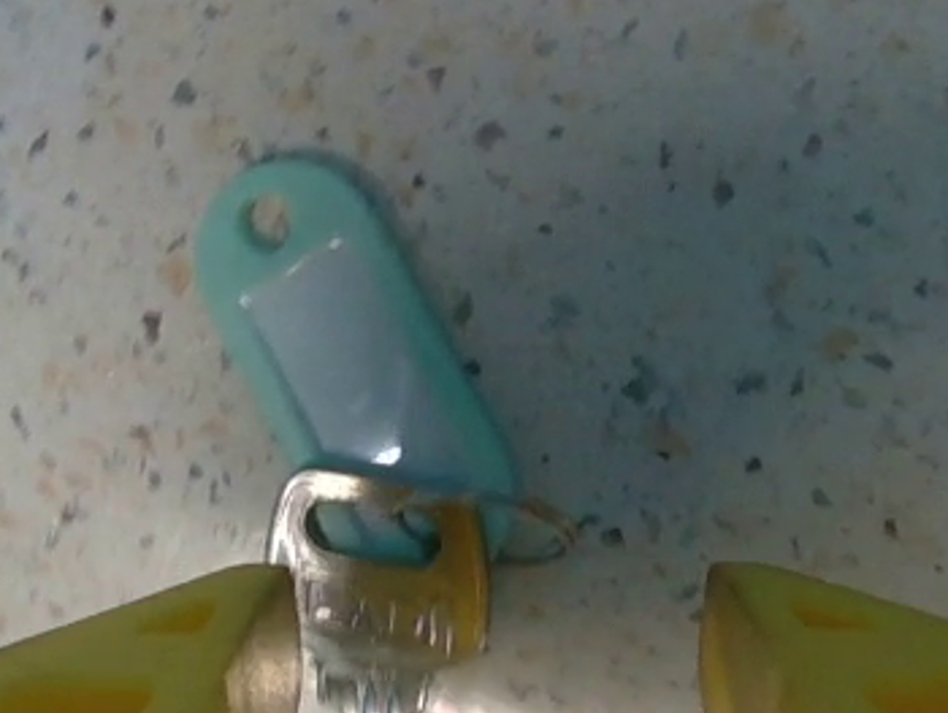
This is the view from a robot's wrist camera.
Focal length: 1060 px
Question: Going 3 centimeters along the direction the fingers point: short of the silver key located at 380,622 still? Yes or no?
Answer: No.

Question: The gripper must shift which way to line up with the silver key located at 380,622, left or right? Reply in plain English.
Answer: Aligning the TCP with the silver key located at 380,622 requires a shift to the left.

